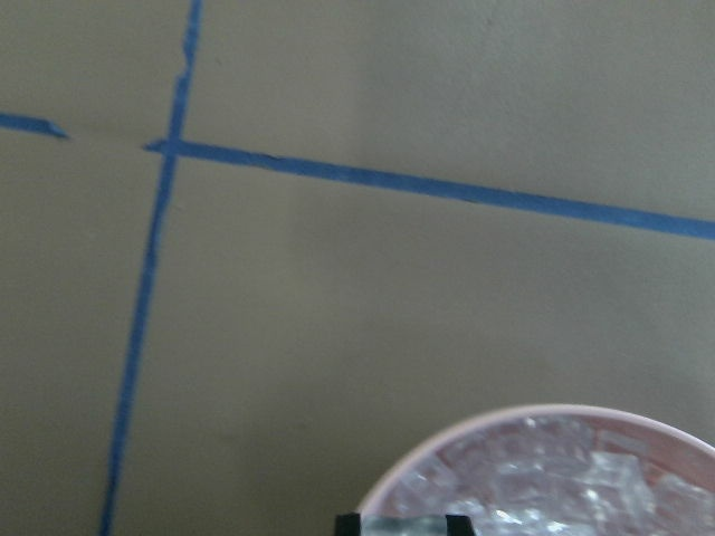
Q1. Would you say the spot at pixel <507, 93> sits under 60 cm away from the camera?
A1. Yes.

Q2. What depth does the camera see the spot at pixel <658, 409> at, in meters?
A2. Its depth is about 0.291 m.

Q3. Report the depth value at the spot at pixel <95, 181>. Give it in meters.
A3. Depth: 0.339 m.

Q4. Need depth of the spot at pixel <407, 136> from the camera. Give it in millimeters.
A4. Estimated at 315 mm.

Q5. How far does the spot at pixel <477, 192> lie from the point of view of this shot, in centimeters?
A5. The depth is 30.8 cm.

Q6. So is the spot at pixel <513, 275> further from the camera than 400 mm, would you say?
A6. No.

